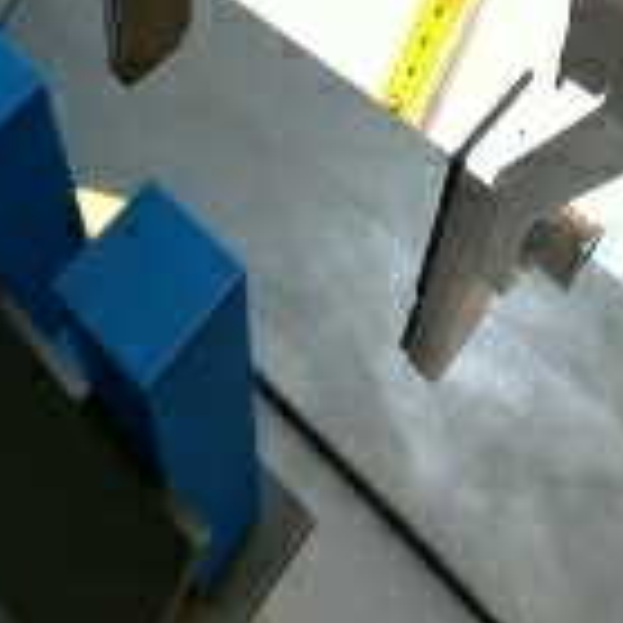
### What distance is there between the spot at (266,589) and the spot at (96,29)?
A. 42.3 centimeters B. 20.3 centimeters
A. 42.3 centimeters

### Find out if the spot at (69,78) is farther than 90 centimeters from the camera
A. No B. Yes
A. No

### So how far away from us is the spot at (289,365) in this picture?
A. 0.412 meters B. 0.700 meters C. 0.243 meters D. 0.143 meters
A. 0.412 meters

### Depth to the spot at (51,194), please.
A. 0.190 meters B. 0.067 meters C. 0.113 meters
A. 0.190 meters

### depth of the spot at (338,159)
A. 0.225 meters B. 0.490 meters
B. 0.490 meters

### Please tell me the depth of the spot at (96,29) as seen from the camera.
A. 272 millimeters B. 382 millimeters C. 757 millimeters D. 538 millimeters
D. 538 millimeters

